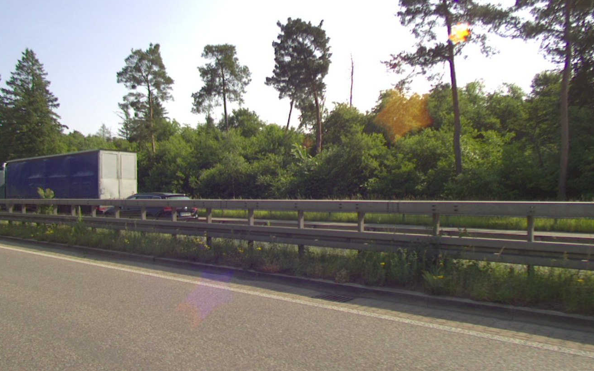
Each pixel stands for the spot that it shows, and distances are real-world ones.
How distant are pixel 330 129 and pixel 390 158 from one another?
1466 centimetres

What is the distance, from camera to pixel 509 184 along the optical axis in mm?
32174

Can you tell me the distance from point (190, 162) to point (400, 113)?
23908 mm

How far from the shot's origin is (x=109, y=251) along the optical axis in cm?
1082

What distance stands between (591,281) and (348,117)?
1829 inches

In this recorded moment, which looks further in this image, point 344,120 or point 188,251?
point 344,120

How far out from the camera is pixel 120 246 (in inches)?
424

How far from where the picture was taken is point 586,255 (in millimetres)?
6068

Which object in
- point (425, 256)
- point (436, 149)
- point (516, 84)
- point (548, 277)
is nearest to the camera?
point (548, 277)

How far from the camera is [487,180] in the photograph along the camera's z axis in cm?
3023

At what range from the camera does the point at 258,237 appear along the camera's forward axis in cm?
917

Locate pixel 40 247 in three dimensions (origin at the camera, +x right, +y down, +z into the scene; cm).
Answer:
(-766, 181, 1282)

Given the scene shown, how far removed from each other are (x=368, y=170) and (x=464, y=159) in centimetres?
703

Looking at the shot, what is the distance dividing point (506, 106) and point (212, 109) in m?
33.6

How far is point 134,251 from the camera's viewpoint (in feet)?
34.1

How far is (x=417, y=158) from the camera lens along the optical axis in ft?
123

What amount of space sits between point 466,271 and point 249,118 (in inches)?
2556

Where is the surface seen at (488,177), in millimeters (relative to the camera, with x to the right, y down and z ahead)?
(12216, -486, 30665)

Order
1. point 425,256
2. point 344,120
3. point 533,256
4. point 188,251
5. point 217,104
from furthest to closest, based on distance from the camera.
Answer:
point 344,120 > point 217,104 > point 188,251 > point 425,256 > point 533,256

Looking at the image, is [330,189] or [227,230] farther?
[330,189]

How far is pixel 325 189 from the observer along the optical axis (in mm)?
36989

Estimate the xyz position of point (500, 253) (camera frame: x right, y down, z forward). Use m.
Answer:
(2.81, 0.92, 6.66)
